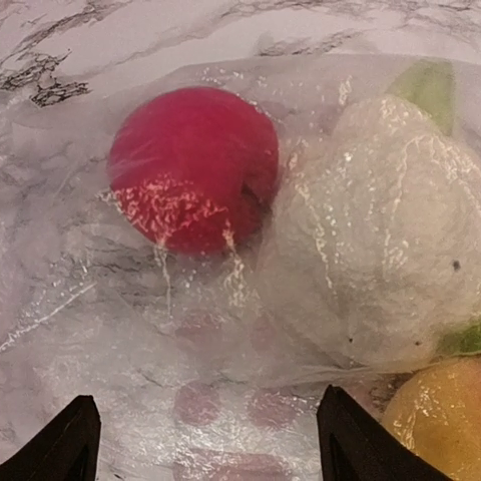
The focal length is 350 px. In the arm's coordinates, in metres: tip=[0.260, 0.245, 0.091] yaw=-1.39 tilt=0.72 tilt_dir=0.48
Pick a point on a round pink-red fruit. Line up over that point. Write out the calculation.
Round pink-red fruit: pixel (189, 165)
Going straight down, the gripper lands at: (245, 368)
Offset right in the picture ~ -0.010 m
Offset up in the picture ~ 0.084 m
Picture right, in the arm's axes = (cos(yaw), sin(yaw)) = (cos(-1.39), sin(-1.39)) = (0.180, -0.984)
Picture up, in the arm's axes = (-sin(yaw), cos(yaw)) = (0.984, 0.180)
Move = offset right * picture right + offset up * picture up = -0.010 * (0.180, -0.984) + 0.084 * (0.984, 0.180) = (0.081, 0.025) m
Target = tip + move = (0.260, 0.245) + (0.081, 0.025) = (0.341, 0.270) m
Distance to move = sqrt(0.081**2 + 0.025**2) = 0.085 m
Lined up already (within 0.02 m)? 0.085 >= 0.02, so no
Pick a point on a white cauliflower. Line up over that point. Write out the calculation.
White cauliflower: pixel (385, 251)
Going straight down, the gripper lands at: (245, 368)
Offset right in the picture ~ 0.056 m
Offset up in the picture ~ 0.048 m
Picture right, in the arm's axes = (cos(yaw), sin(yaw)) = (cos(-1.39), sin(-1.39)) = (0.180, -0.984)
Picture up, in the arm's axes = (-sin(yaw), cos(yaw)) = (0.984, 0.180)
Move = offset right * picture right + offset up * picture up = 0.056 * (0.180, -0.984) + 0.048 * (0.984, 0.180) = (0.057, -0.046) m
Target = tip + move = (0.260, 0.245) + (0.057, -0.046) = (0.317, 0.199) m
Distance to move = sqrt(0.057**2 + (-0.046)**2) = 0.073 m
Lined up already (within 0.02 m)? 0.073 >= 0.02, so no
